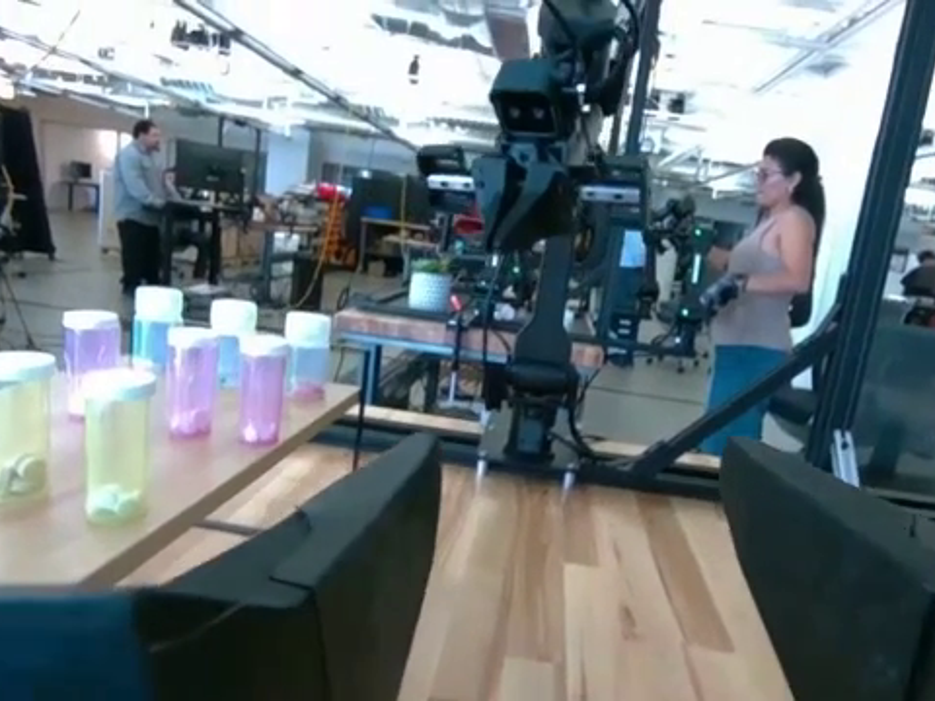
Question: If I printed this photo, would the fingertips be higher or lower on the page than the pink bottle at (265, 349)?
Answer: lower

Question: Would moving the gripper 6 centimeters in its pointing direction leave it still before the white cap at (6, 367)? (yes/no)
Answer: yes

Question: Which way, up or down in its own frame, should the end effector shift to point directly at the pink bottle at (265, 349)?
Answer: down

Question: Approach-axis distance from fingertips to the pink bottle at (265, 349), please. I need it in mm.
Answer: 241 millimeters

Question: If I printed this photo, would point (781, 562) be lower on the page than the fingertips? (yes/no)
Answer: yes

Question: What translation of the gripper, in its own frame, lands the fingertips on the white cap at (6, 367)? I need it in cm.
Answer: left by 22.8 centimeters, then down by 3.6 centimeters, then forward by 14.2 centimeters

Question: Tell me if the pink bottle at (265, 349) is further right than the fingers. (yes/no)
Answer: no

